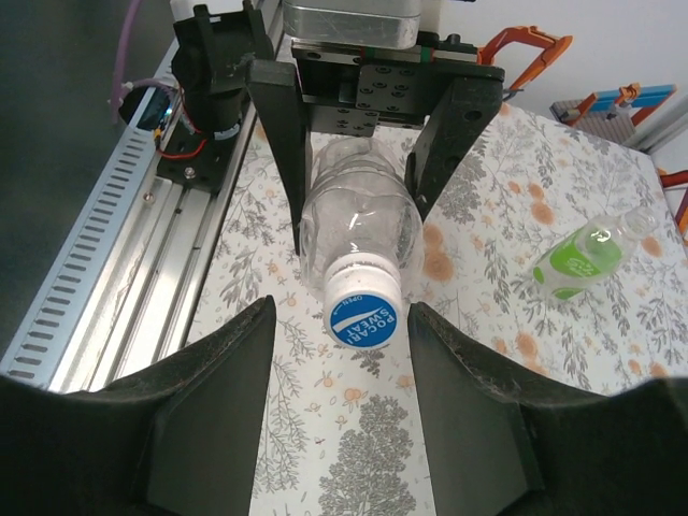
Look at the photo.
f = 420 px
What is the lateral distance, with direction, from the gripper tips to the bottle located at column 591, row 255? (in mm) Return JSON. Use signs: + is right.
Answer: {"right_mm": 269}
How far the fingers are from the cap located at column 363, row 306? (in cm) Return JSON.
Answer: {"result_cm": 0.8}
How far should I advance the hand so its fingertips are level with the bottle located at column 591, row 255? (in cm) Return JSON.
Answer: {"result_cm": 21.7}
